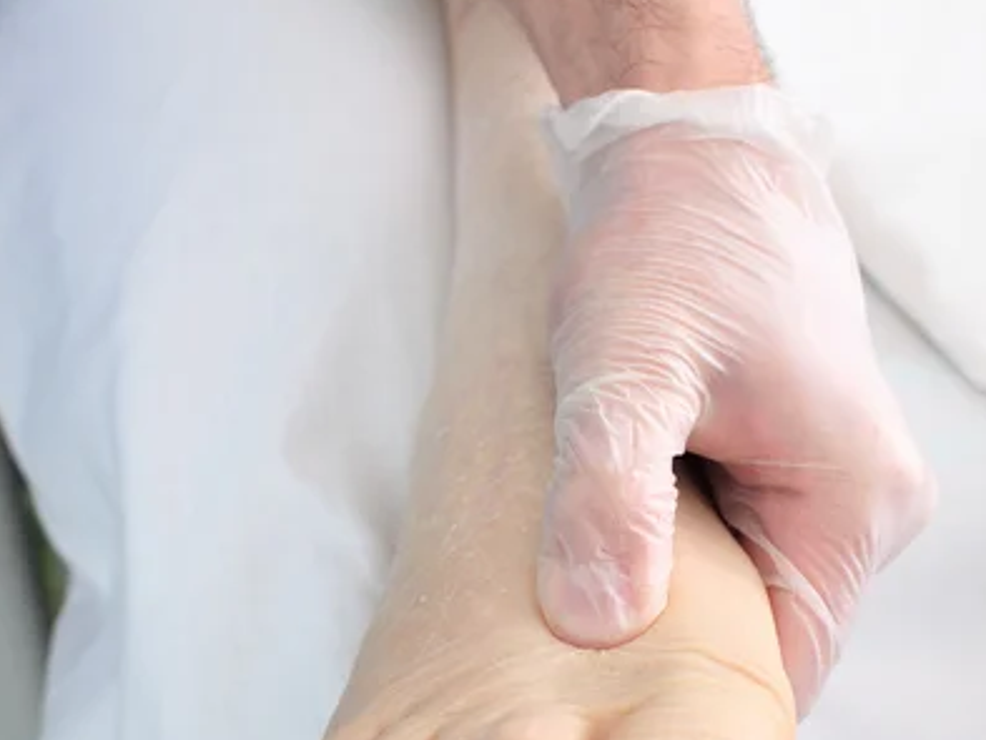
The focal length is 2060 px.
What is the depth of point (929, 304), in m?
0.686
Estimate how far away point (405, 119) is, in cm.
71.0
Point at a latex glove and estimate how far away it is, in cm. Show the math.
Location: (716, 372)
Opposite edges: (676, 96), (801, 708)
Span in the image = √((801 − 676)² + (708 − 96)²) = 625 px
True span ≈ 17.5 cm
Distance from the camera = focal length × true span / span in the image = 2060 × 17.5 / 625 = 57.7 cm
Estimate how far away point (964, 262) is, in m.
0.683
